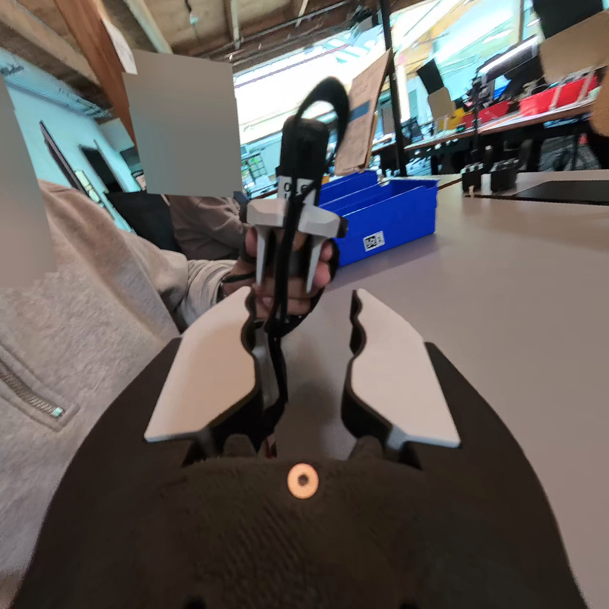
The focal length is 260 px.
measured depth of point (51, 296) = 0.218 m
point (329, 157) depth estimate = 0.622 m
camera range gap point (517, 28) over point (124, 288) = 4.325 m
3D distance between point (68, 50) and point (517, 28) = 7.379 m
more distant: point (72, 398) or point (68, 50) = point (68, 50)
